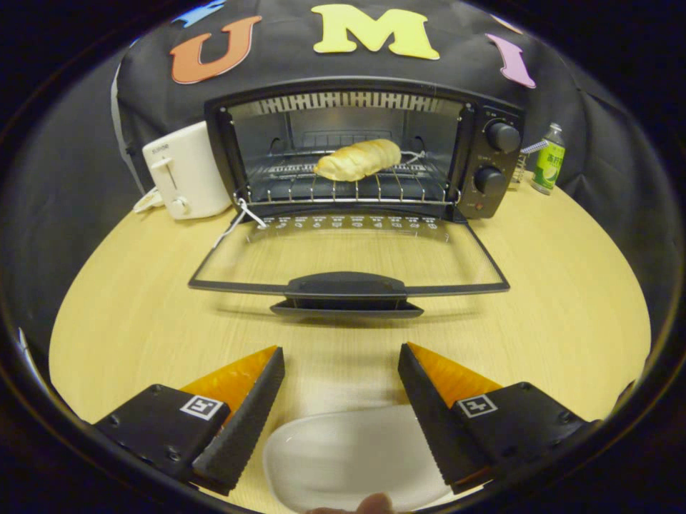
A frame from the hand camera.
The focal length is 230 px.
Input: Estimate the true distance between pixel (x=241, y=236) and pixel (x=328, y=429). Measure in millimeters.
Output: about 237 millimeters
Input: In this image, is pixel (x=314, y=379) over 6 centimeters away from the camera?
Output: yep
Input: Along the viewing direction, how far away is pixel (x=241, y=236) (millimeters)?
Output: about 254 millimeters
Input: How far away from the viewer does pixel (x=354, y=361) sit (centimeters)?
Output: about 14.7 centimeters
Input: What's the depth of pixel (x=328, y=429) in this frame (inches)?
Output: about 4.1 inches
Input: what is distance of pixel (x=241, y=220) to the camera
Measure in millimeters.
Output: about 255 millimeters
